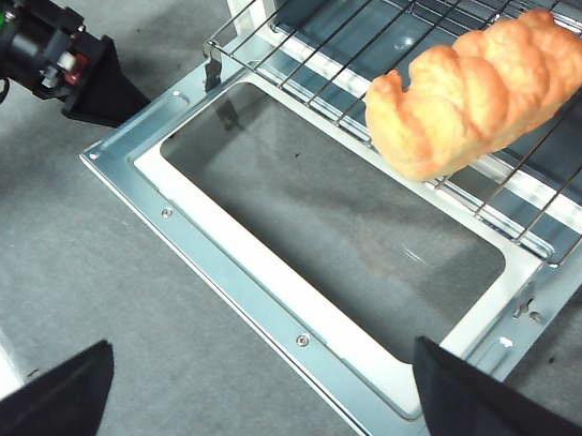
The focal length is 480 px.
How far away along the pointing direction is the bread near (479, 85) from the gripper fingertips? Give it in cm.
12.5
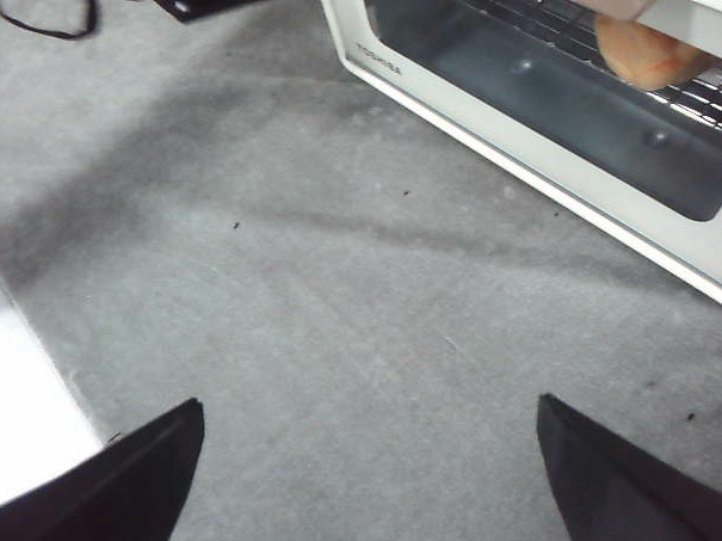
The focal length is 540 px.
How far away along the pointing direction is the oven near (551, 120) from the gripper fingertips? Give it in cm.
26.4
